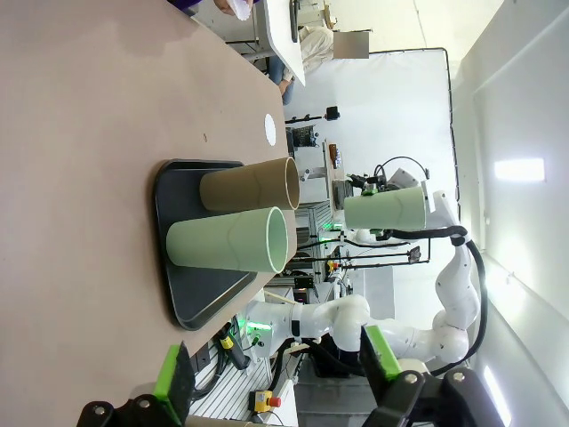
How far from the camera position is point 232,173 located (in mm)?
509

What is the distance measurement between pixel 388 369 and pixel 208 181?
0.464 metres

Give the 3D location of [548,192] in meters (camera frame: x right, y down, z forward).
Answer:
(2.320, -0.237, 2.075)

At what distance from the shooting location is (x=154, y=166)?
0.425 m

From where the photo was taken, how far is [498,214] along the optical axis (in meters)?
3.022

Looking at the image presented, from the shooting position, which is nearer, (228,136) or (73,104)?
(73,104)

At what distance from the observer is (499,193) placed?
2.969 meters

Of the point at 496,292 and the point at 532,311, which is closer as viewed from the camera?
the point at 532,311

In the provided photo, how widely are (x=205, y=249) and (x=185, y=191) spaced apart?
0.130 meters

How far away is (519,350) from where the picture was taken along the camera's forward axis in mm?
2430

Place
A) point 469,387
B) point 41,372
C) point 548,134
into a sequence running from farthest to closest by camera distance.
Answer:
point 548,134 > point 41,372 > point 469,387

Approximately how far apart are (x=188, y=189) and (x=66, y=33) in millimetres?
306

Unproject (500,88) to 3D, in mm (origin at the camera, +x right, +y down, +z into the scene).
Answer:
(2347, -1400, 2661)

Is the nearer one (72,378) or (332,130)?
(72,378)

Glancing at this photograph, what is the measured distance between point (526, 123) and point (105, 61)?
329.0 cm

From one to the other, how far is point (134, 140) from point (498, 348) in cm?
397.9

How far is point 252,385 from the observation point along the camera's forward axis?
101.6 cm

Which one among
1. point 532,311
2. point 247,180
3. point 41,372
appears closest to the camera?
point 41,372

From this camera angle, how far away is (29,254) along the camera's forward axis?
226 mm

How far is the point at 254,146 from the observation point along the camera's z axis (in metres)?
0.847

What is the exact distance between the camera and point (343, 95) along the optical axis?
3.294 m

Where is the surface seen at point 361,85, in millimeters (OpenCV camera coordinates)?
(894, -1464, 3239)

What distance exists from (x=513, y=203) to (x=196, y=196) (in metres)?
3.346
